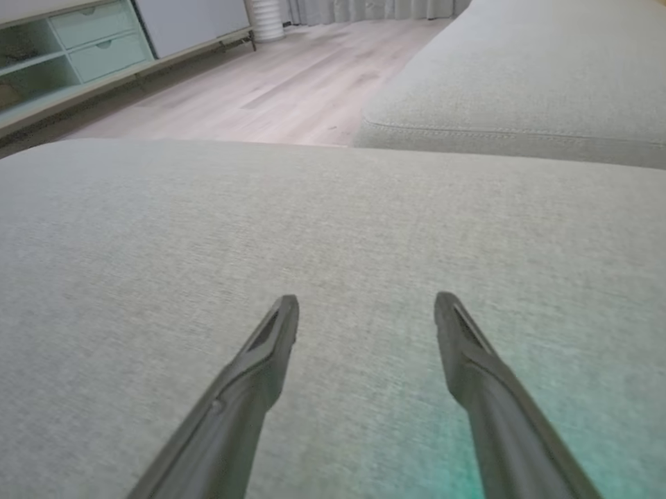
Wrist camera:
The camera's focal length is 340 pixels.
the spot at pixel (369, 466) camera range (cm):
9.5
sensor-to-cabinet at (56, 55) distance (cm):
166.0
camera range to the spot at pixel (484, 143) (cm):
38.6
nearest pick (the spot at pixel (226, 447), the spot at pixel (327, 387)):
spot at pixel (226, 447)
